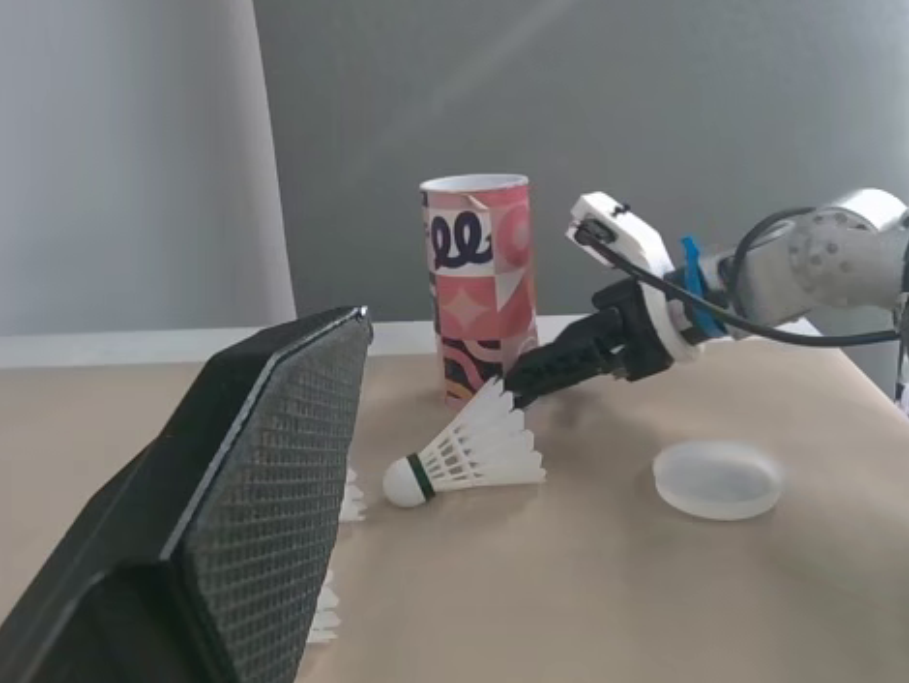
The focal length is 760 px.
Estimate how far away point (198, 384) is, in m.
0.072
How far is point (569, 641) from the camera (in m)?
0.298
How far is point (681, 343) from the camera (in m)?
0.437
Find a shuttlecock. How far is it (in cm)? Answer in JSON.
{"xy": [469, 451], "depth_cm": 40.1}
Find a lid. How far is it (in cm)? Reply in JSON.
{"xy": [718, 482], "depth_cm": 40.3}
